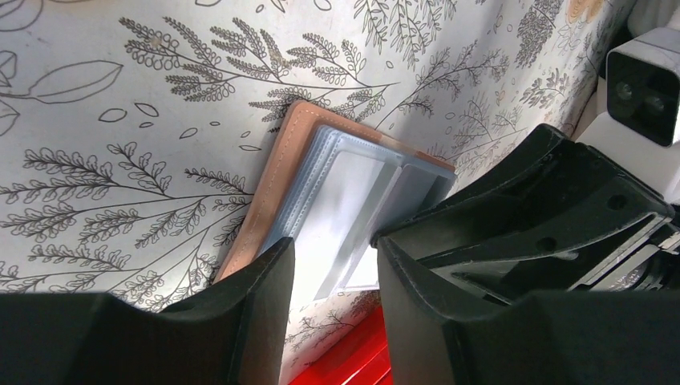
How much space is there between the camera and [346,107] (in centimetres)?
15.1

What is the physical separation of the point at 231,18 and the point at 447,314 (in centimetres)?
9.8

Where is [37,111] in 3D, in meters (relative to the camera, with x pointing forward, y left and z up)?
(0.082, 0.073, 0.021)

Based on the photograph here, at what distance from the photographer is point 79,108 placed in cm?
8.7

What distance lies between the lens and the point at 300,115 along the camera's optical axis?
0.131 m

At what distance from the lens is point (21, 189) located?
8.8 cm

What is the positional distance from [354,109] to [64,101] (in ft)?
0.340

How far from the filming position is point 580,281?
0.538ft

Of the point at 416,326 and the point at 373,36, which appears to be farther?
the point at 373,36

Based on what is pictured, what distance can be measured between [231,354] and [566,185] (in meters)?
0.190

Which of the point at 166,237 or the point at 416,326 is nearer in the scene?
the point at 416,326

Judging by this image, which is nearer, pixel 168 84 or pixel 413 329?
pixel 413 329

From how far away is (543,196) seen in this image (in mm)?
194

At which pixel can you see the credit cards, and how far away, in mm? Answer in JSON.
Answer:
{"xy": [353, 172], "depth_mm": 159}

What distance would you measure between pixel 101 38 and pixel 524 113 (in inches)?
12.14

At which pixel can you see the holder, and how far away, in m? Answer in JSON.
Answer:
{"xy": [277, 180], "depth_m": 0.138}

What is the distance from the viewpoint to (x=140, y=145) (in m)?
0.102

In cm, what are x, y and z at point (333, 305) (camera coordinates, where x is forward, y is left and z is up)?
(24.2, 0.5, -7.7)

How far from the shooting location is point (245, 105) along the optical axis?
11.8 cm
